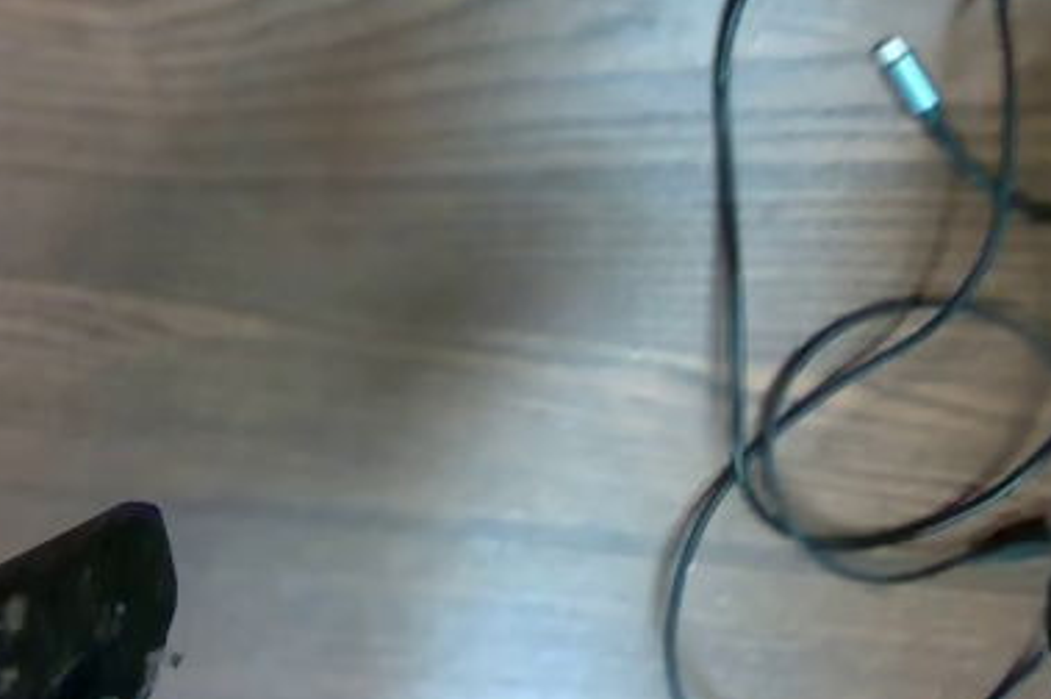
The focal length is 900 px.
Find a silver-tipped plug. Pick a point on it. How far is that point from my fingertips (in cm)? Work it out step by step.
Where the fingertips would meet: pixel (616, 561), depth ≈ 9.5 cm
Silver-tipped plug: pixel (894, 59), depth ≈ 32.6 cm
Ahead = object depth − fingertip depth = 32.6 − 9.5 = 23.1 cm
Right of the fingertips ≈ 9.8 cm
Down from the fingertips ≈ -10.0 cm
Total distance = √(ahead² + right² + down²) = √(23.1² + 9.8² + (-10.0)²) = 27.0 cm
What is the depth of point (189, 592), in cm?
33.0
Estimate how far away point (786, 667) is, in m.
0.364
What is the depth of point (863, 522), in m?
0.357
